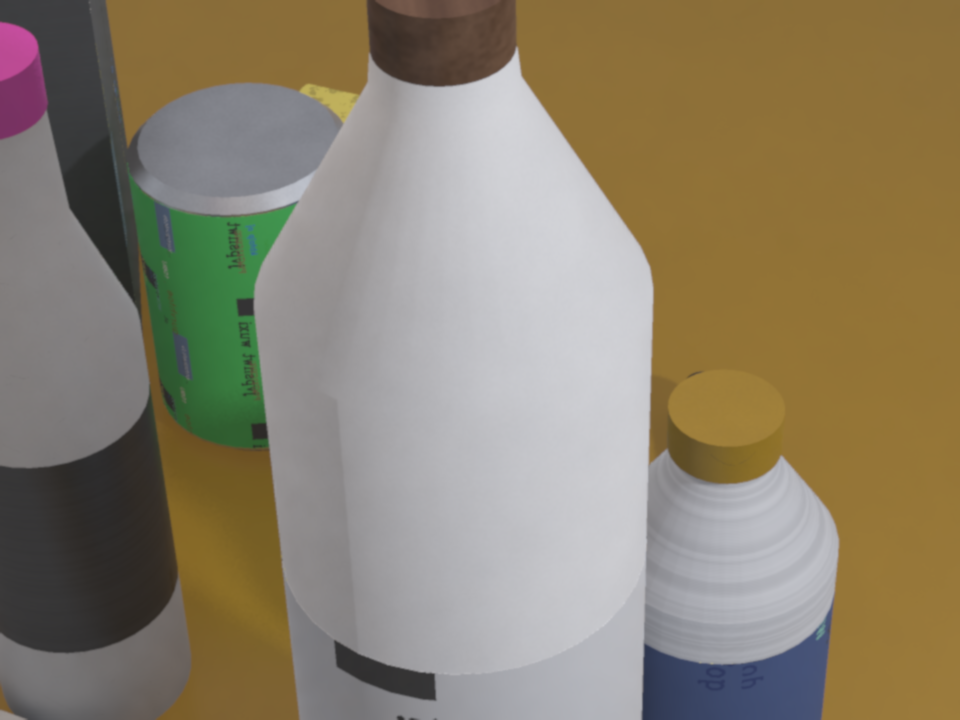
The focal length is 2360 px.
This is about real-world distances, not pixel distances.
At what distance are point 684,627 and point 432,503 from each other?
13.6 centimetres

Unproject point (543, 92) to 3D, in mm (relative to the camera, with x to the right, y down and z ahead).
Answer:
(27, -113, 993)

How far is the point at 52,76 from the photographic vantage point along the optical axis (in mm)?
784

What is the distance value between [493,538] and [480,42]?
111 millimetres

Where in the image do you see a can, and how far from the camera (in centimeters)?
[218,240], 76.2 centimeters

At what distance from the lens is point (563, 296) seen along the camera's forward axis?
48.9 centimetres

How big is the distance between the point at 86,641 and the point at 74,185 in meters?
0.18

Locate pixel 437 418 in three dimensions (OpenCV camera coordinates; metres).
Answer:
(-0.009, 0.012, 0.486)

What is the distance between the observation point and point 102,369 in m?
0.64

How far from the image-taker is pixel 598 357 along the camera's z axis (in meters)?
0.49

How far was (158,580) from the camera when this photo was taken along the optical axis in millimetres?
705

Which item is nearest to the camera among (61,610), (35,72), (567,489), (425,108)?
(425,108)

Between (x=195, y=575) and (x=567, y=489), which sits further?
(x=195, y=575)

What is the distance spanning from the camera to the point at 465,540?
50.9cm

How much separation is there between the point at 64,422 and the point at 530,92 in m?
0.21

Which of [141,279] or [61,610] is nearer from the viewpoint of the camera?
[61,610]

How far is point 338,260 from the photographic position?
1.603 ft

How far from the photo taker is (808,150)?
95.6cm
